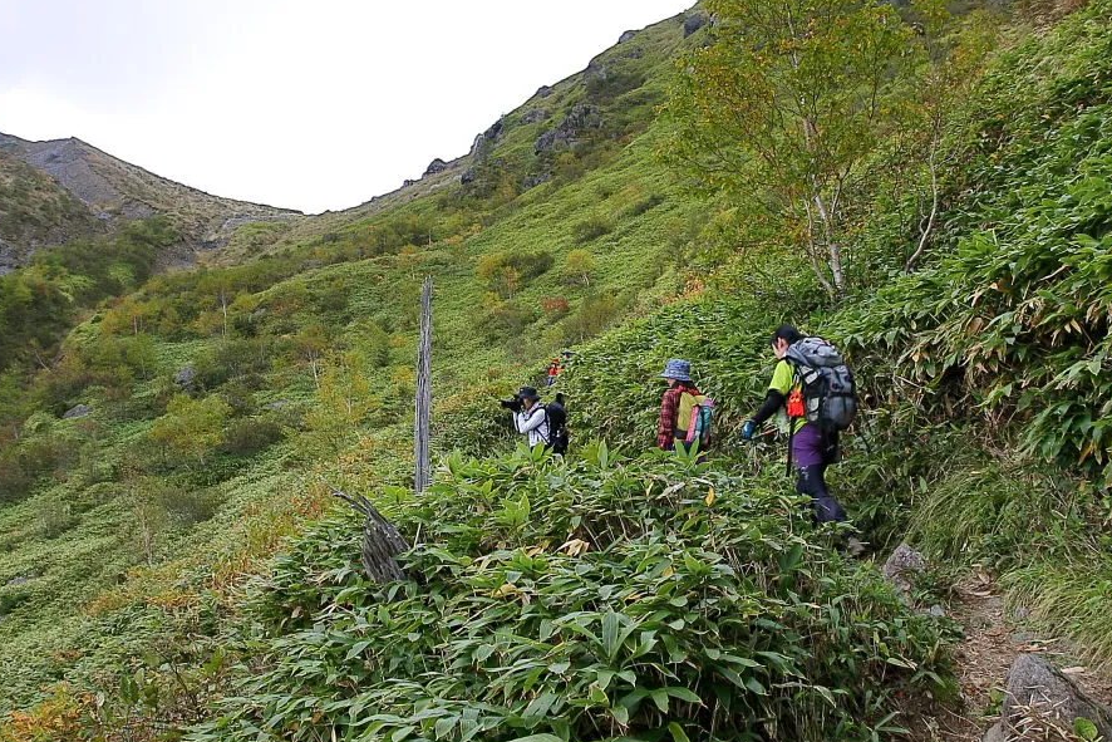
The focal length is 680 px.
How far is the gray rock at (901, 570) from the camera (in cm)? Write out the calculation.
Opposite edges: (916, 550), (891, 584)
Actual size ≈ 26.2 cm
Apparent size = √((916 - 891)² + (584 - 550)²) = 42 px
Depth = focal length × actual size / apparent size = 680 × 26.2 / 42 = 424.2 cm
